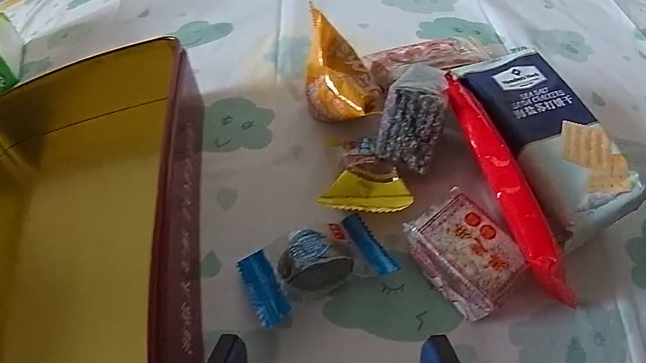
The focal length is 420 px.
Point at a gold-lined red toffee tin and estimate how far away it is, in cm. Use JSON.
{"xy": [32, 211], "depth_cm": 21.4}
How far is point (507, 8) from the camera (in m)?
0.343
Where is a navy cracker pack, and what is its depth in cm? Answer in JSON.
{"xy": [549, 123], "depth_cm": 19.5}
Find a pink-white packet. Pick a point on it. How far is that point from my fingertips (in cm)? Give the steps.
Where the fingertips would meet: at (334, 347), depth ≈ 13.1 cm
Pink-white packet: at (464, 255), depth ≈ 16.9 cm
Ahead = object depth - fingertip depth = 16.9 - 13.1 = 3.8 cm
Right of the fingertips ≈ 5.4 cm
Down from the fingertips ≈ -2.7 cm
Total distance = sqrt(ahead^2 + right^2 + down^2) = sqrt(3.8^2 + 5.4^2 + (-2.7)^2) = 7.1 cm
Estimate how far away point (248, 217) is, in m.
0.209
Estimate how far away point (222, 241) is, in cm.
20.1
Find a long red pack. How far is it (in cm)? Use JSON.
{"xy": [508, 190], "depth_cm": 15.7}
